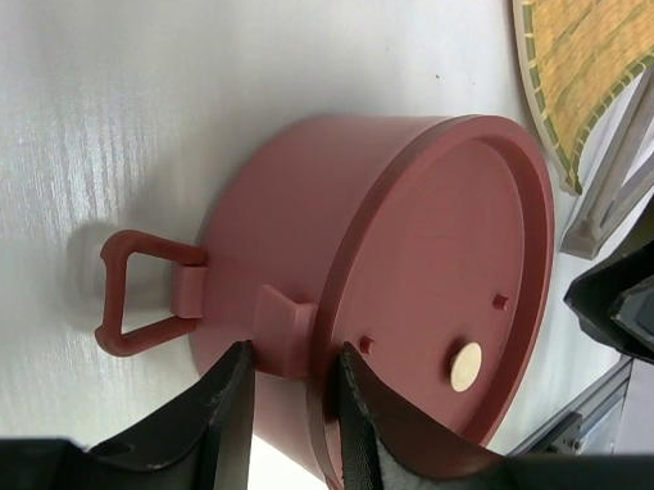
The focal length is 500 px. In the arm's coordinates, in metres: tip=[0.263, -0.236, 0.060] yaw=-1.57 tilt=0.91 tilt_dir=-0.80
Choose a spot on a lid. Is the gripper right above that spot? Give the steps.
Lid: at (440, 276)
Going straight down, the gripper lands at: (201, 315)
Offset right in the picture ≈ 0.063 m
Offset up in the picture ≈ 0.015 m
Picture right, in the arm's axes = (cos(yaw), sin(yaw)) = (cos(-1.57), sin(-1.57)) = (0.001, -1.000)
Picture up, in the arm's axes = (-sin(yaw), cos(yaw)) = (1.000, 0.001)
Move = offset right × picture right + offset up × picture up = 0.063 × (0.001, -1.000) + 0.015 × (1.000, 0.001) = (0.015, -0.063) m
Goal = tip + move = (0.263, -0.236) + (0.015, -0.063) = (0.278, -0.299) m
Distance to move = √(0.015² + (-0.063)²) = 0.065 m
Lined up (within 0.02 m)? 0.065 ≥ 0.02, so no
